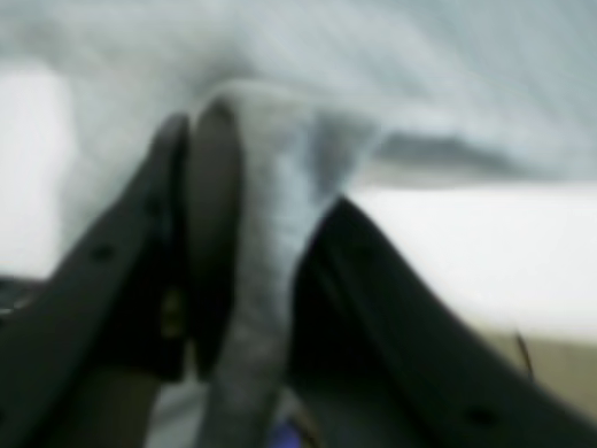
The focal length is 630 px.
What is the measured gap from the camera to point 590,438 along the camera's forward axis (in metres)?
0.060

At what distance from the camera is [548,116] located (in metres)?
0.148

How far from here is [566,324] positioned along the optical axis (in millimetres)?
164

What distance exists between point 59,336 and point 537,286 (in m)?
0.129

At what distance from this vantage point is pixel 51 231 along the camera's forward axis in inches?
8.79

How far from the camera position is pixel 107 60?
0.189 m

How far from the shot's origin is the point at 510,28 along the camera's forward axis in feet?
0.490

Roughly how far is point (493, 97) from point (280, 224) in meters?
0.083

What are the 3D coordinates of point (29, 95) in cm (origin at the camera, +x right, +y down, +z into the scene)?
(-9.4, -4.5, 20.9)

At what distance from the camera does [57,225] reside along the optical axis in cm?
21.9

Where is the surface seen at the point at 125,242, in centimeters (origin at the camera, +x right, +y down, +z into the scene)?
(-2.4, 0.3, 8.4)

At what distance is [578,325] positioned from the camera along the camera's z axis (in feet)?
0.535

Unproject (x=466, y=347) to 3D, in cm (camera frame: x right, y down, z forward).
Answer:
(1.8, 1.3, 7.1)

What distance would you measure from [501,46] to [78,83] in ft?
0.412

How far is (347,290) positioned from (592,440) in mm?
29

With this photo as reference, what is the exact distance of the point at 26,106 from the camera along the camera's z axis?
212mm
